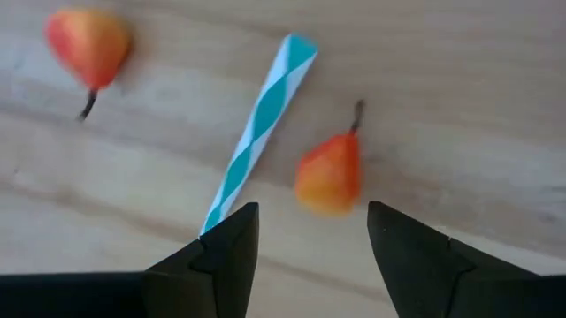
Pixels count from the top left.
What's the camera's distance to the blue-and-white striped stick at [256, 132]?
0.128 meters
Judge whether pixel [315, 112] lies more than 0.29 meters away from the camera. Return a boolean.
false
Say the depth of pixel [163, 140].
0.149 meters
